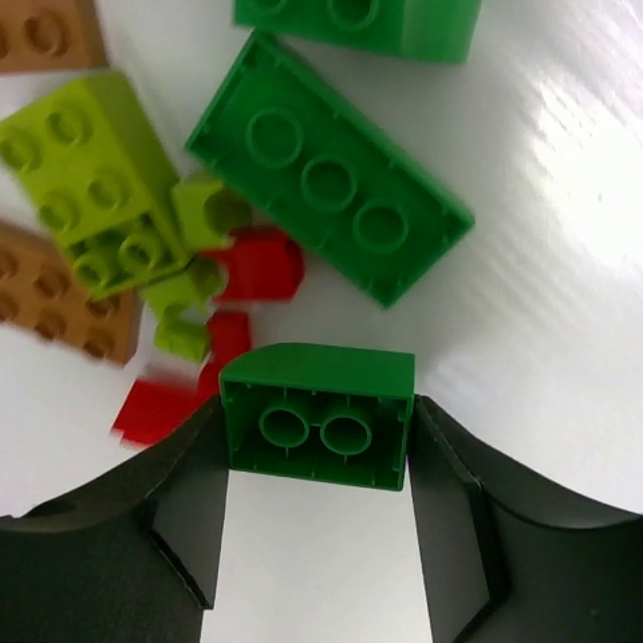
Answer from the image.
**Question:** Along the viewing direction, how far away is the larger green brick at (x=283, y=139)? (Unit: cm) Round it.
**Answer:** 12 cm

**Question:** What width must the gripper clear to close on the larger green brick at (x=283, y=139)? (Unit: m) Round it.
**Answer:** 0.03 m

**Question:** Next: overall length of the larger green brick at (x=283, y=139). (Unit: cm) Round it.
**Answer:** 6 cm

